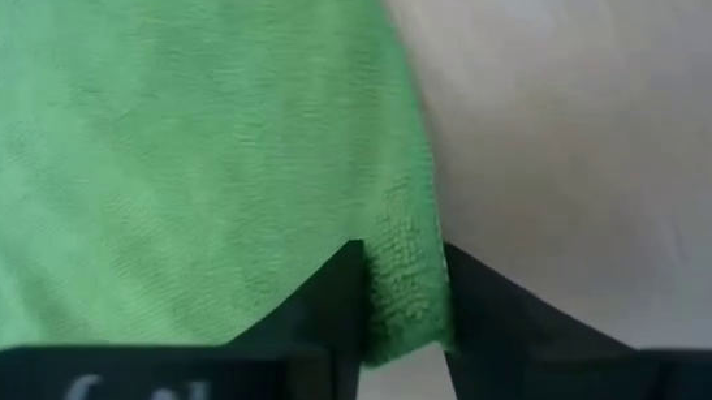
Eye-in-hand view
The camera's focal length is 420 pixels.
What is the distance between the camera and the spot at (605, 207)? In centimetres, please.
Roughly 9.7 cm from the viewpoint.
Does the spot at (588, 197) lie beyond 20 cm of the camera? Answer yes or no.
No
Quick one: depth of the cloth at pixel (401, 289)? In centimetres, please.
Approximately 9.2 cm.
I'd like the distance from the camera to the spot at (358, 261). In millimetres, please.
Estimated at 97 mm.
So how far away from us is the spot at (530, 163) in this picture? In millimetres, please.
Around 102 mm.
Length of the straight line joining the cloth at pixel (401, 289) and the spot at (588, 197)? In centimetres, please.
4.9 cm or so.
